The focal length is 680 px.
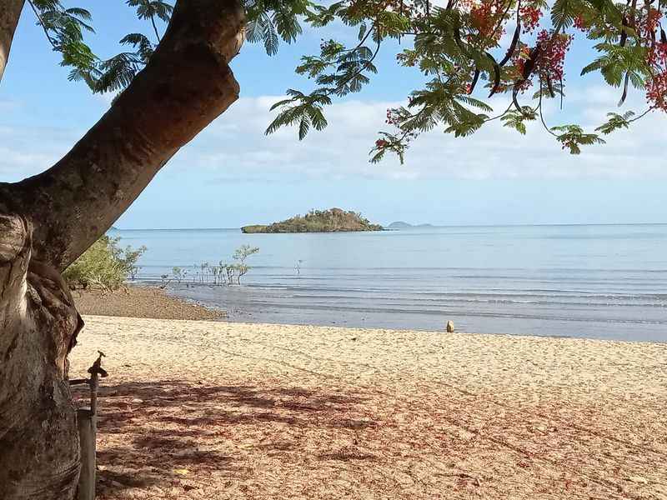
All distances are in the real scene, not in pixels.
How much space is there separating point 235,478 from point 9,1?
308cm

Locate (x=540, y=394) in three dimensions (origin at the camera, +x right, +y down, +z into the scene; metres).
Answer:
(2.49, 1.74, 8.14)

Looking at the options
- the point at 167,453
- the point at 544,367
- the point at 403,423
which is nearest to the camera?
the point at 167,453

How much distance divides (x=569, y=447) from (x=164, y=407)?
147 inches

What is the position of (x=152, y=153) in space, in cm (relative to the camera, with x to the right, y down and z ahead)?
(-92, -49, 342)

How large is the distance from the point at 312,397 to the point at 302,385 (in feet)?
2.80

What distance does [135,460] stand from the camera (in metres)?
4.75

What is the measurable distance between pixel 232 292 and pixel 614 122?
2727cm

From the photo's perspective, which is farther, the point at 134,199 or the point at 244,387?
the point at 244,387

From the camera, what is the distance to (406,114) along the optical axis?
20.6 feet

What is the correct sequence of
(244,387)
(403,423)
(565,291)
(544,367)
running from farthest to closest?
(565,291), (544,367), (244,387), (403,423)

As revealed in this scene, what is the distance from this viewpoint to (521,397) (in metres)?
7.91

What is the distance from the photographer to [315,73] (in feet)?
20.6

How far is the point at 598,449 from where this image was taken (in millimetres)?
5578

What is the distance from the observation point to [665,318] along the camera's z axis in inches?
888

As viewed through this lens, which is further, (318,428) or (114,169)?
(318,428)

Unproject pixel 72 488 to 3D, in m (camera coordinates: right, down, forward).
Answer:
(-1.08, 0.99, 2.81)

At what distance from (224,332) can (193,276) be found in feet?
92.0

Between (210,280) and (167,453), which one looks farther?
(210,280)

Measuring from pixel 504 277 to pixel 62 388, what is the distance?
37432mm

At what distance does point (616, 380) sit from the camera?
9438 millimetres

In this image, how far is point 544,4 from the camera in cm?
636

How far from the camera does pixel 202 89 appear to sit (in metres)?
3.31
